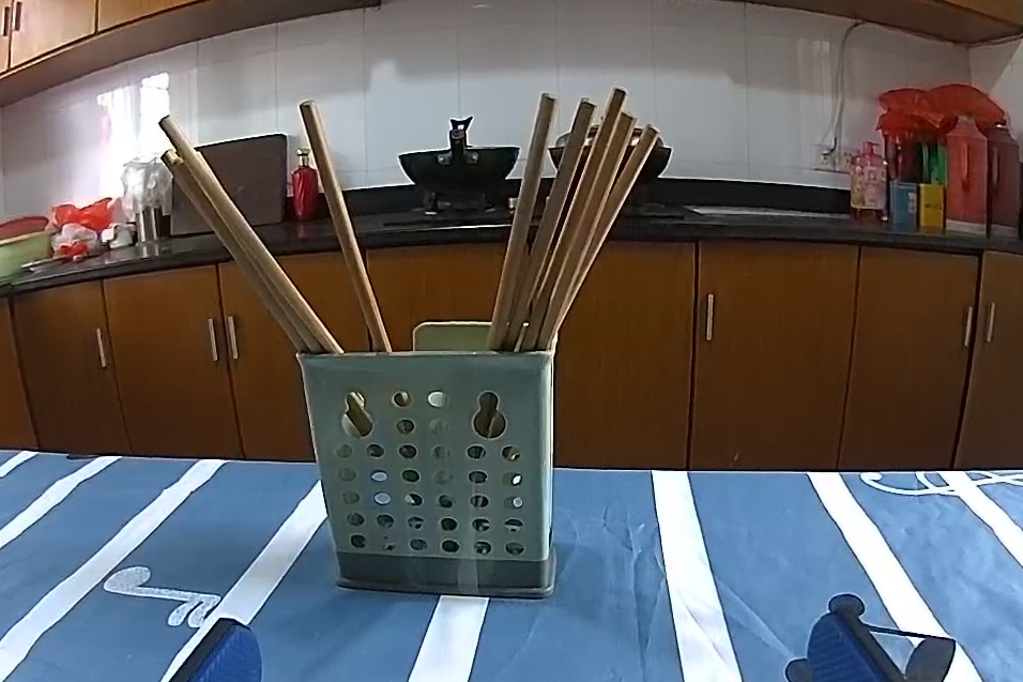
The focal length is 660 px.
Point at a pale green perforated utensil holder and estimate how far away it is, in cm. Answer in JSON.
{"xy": [432, 442], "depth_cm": 33.8}
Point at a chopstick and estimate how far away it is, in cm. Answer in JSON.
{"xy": [516, 258], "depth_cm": 28.6}
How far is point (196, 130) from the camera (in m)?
1.84
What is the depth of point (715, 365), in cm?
152.4
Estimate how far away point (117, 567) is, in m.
0.38
